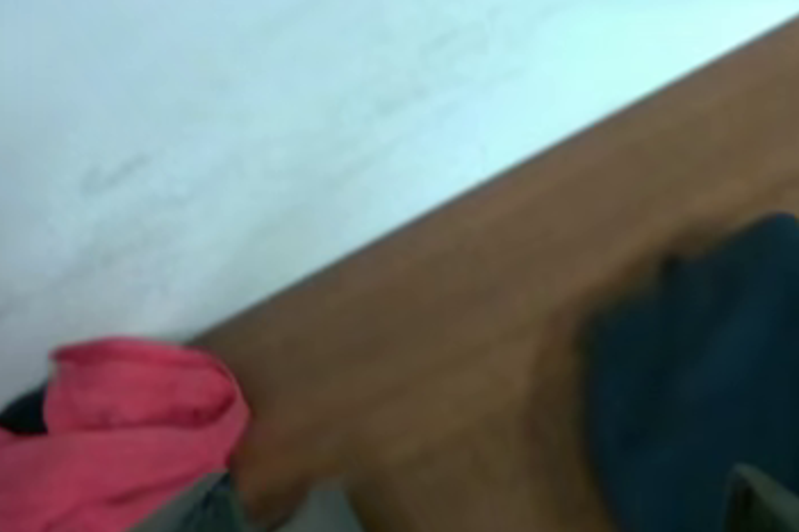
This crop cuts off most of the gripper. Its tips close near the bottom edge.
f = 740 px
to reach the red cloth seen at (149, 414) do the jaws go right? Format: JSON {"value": false}
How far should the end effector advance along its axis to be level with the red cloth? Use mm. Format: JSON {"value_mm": 307}
